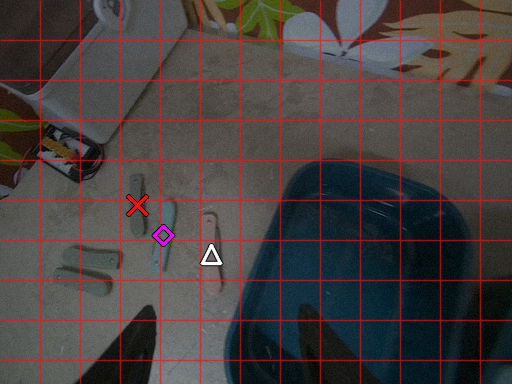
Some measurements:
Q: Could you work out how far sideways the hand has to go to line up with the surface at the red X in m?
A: Maybe 0.139 meters left.
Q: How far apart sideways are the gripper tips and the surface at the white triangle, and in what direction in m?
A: 0.020 meters left.
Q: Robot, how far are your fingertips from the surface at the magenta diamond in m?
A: 0.239 meters, roughly.
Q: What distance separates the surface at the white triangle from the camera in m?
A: Somewhere near 0.291 meters.
